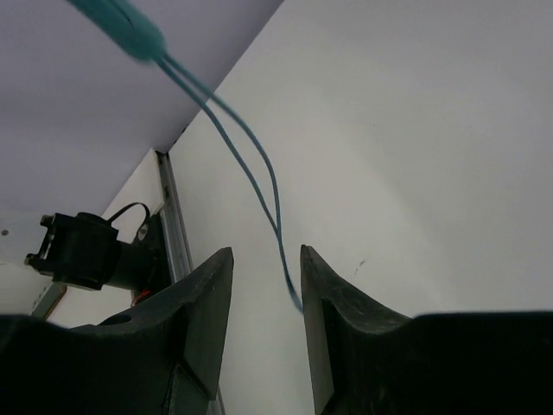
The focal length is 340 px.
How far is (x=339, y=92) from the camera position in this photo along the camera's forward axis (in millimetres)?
358

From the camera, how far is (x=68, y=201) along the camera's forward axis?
70.9cm

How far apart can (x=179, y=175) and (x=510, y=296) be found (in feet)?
1.584

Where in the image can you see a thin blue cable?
(251,173)

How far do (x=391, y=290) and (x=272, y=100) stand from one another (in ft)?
0.967

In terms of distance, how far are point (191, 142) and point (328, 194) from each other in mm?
335

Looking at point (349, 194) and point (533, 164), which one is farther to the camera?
point (349, 194)

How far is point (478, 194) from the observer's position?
225mm

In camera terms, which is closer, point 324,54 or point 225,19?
point 324,54

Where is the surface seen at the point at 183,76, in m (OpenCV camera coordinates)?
(-0.173, -0.244, 0.622)

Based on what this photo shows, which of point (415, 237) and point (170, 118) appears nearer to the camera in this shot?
point (415, 237)

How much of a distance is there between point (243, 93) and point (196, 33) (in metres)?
0.175

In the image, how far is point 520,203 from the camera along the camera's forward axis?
0.206 metres

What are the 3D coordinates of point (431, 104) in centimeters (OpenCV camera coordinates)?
(12.4, -8.6, 27.5)

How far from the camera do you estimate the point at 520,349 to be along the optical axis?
0.101 ft

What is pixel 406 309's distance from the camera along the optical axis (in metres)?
0.232

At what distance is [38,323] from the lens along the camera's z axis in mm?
35

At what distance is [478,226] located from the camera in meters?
0.218
